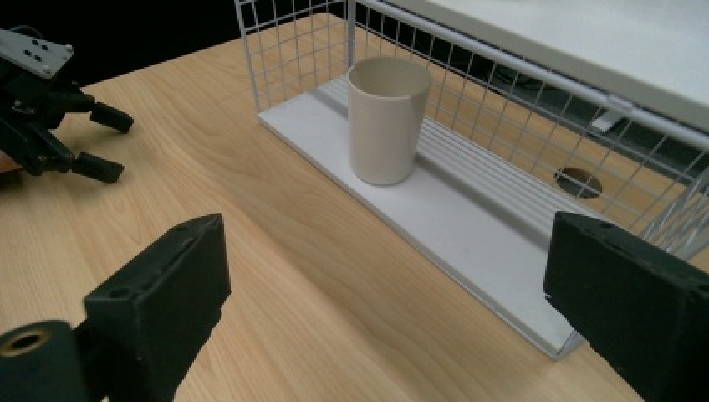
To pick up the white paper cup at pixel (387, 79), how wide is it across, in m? around 0.062 m
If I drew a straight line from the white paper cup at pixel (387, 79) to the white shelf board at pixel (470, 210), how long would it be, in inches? around 5.8 in
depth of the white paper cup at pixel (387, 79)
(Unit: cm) around 34.3 cm
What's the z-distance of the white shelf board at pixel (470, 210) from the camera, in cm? around 34.3 cm
